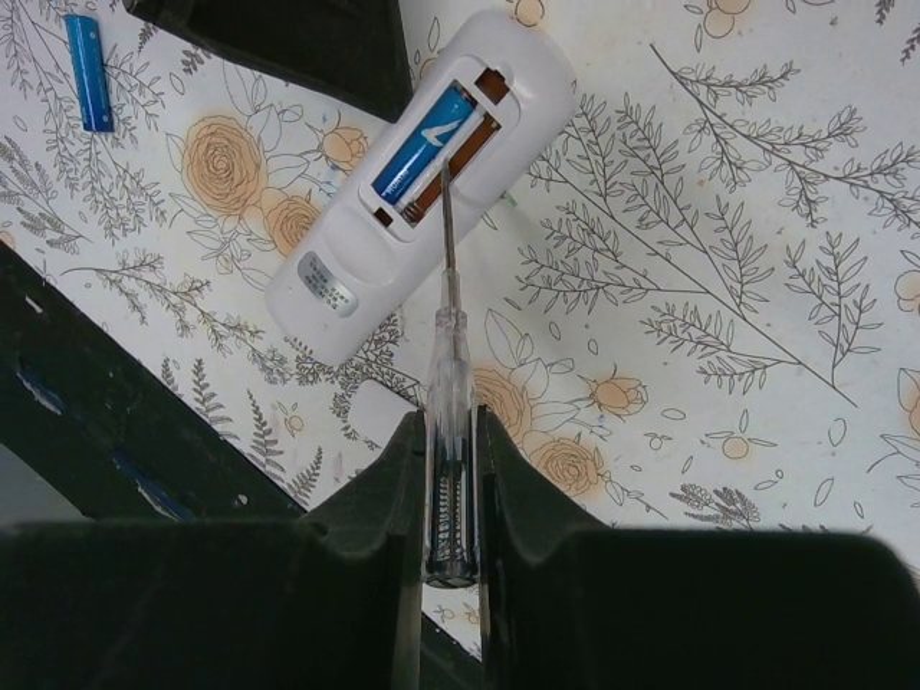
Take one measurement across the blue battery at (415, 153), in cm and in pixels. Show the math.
Physical size: about 4.3 cm
Endpoints: (380, 195), (465, 94)
Size in the image = sqrt((465 - 380)^2 + (195 - 94)^2) = 132 px
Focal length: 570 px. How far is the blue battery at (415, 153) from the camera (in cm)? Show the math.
Depth = focal length * physical size / size in the image = 570 * 4.3 / 132 = 18.6 cm
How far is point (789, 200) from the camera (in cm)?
17.8
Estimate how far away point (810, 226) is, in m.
0.18
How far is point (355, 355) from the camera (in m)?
0.24
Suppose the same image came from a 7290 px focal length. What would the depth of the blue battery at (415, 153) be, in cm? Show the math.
Depth = focal length * physical size / size in the image = 7290 * 4.3 / 132 = 237.5 cm
